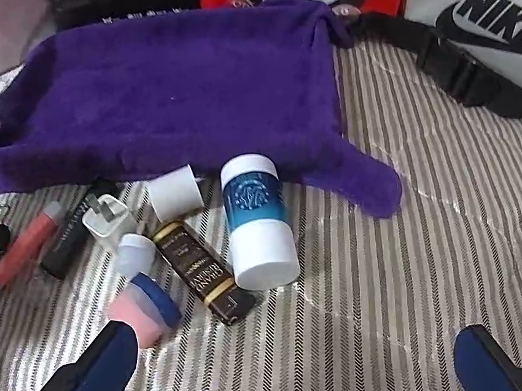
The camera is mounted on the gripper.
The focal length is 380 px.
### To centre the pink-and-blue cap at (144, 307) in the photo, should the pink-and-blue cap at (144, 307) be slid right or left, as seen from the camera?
right

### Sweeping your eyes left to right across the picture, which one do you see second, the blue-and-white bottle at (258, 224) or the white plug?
the blue-and-white bottle

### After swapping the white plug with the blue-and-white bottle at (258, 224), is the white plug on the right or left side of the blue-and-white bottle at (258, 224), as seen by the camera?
right

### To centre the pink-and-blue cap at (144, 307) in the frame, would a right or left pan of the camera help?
left

